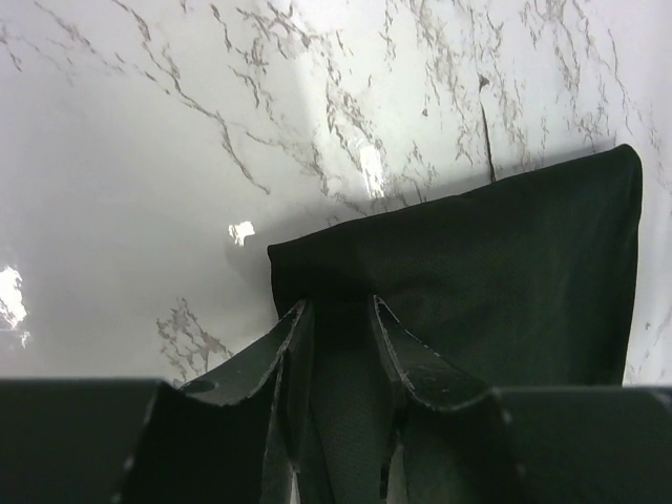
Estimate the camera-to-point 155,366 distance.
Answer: The depth of point 155,366 is 133 mm.
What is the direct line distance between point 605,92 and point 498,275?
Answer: The Euclidean distance from point 605,92 to point 498,275 measures 140 mm.
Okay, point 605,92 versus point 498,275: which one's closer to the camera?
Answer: Depth-wise, of point 605,92 and point 498,275, the nearer is point 498,275.
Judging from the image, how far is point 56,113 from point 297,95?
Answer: A straight line from point 56,113 to point 297,95 would be 71 mm long.
